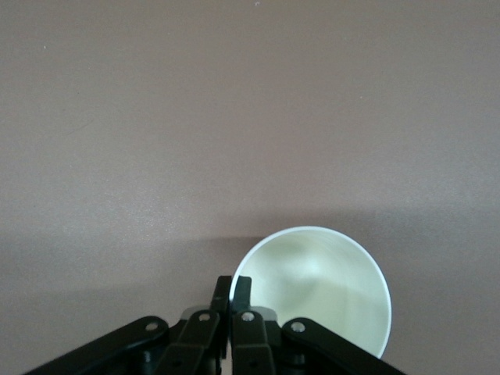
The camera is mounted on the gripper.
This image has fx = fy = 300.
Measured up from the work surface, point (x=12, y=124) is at 0.0 in.
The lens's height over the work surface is 9.2 in.
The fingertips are 2.5 in off the work surface.
